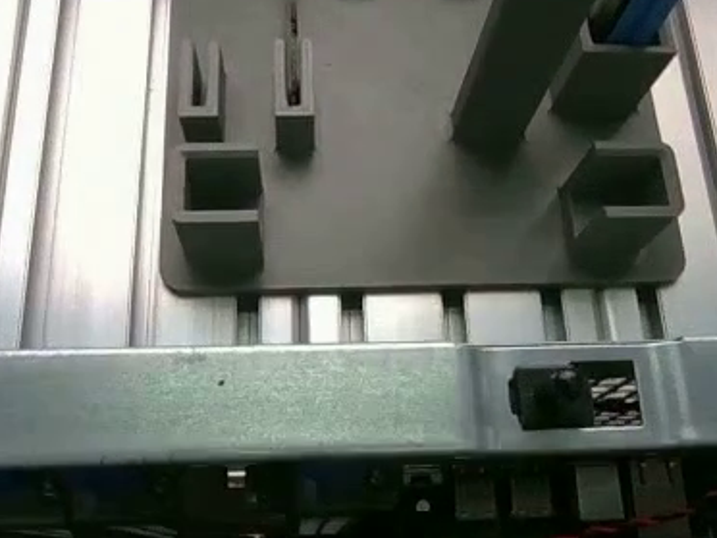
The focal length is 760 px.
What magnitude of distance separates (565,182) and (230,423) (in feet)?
0.801

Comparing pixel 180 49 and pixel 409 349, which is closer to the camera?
pixel 409 349

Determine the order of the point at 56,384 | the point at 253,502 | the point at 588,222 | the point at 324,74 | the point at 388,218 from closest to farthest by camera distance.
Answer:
the point at 56,384
the point at 253,502
the point at 588,222
the point at 388,218
the point at 324,74

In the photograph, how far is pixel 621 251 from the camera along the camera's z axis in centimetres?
29.9

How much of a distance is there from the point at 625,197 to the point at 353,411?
8.73 inches

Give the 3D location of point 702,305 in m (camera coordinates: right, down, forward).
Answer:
(0.140, 0.015, 0.306)

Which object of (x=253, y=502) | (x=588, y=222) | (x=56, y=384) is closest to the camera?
(x=56, y=384)

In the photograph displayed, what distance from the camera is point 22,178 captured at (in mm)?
310

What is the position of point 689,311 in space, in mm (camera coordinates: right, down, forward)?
(134, 17, 305)

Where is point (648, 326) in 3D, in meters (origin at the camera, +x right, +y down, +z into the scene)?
(0.118, 0.024, 0.307)

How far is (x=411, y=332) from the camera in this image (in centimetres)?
29.4

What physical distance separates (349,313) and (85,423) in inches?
7.77

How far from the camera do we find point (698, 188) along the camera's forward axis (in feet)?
1.075

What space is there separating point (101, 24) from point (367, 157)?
136 mm

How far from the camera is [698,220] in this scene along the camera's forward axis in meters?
0.322

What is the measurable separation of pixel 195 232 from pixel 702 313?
202 mm

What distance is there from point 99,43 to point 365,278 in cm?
16.1

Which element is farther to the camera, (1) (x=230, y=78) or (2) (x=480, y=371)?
(1) (x=230, y=78)

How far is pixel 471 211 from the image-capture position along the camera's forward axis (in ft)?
1.024

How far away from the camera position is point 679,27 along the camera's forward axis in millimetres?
363

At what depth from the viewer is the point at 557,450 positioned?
0.364ft

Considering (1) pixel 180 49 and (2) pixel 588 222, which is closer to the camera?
(2) pixel 588 222

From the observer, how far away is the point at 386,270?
301 millimetres
